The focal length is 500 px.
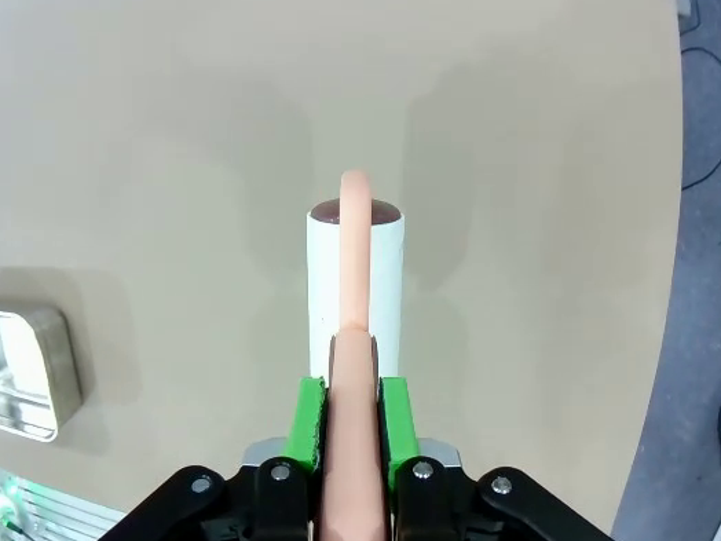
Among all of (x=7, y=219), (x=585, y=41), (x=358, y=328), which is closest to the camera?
(x=358, y=328)

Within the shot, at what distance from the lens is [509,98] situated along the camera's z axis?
31.7cm

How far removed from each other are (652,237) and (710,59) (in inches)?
43.66

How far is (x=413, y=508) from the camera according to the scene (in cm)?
9.2

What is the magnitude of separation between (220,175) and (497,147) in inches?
7.93

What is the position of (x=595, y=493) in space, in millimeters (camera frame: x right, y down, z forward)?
(204, 192, 371)

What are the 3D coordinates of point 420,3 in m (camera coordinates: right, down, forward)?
(0.041, -0.185, 0.311)

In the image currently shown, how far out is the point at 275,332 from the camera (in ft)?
1.256

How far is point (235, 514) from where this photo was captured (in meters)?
0.097

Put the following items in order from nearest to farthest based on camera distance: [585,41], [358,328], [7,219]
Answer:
[358,328] < [585,41] < [7,219]

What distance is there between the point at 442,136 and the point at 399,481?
27.1 centimetres

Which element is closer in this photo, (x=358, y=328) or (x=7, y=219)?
(x=358, y=328)

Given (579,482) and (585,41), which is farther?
(579,482)

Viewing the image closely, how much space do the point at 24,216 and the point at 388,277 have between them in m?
0.391

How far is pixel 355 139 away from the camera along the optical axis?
341 mm

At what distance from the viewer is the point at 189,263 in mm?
382

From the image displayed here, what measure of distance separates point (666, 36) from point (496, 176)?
0.171 m

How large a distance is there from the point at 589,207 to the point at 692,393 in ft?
4.115

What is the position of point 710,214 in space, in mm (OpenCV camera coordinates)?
(925, -156, 1090)

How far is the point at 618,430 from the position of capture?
355 mm

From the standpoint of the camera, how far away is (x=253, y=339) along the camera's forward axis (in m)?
0.387

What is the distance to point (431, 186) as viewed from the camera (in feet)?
1.114
